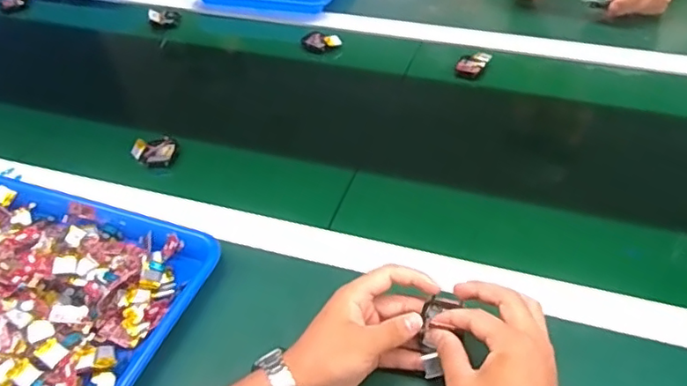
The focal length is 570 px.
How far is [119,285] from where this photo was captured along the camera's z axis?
536 millimetres

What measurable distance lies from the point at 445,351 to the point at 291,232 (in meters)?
0.24

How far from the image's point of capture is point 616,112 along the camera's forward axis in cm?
97.7

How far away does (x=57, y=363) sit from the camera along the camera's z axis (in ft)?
1.62

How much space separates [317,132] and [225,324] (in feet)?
2.86

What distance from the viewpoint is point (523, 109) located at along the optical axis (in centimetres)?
111.2

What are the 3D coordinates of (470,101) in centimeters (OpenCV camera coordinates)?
(28.0, -19.9, 122.7)

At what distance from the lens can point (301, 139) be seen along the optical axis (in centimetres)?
138.7

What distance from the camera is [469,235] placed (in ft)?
2.12

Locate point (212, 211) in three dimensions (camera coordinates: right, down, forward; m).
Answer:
(-0.139, 0.020, 0.633)

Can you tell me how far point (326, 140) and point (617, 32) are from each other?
71.8 centimetres

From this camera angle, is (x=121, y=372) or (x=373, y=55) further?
(x=373, y=55)

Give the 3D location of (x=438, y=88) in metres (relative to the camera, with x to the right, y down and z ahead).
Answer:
(0.213, -0.231, 1.250)

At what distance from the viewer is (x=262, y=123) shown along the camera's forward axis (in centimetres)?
137.2

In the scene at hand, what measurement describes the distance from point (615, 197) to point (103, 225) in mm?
860

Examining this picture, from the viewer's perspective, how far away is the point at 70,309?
0.53 meters

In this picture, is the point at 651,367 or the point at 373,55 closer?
the point at 651,367

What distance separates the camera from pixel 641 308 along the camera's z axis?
1.662 ft

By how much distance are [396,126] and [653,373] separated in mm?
930

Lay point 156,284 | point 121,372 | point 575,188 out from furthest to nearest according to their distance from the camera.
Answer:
point 575,188 > point 156,284 > point 121,372

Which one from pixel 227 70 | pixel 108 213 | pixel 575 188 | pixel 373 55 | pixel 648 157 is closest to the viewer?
pixel 108 213

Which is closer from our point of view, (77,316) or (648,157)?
(77,316)

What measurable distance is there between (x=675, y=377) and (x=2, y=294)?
1.860 feet
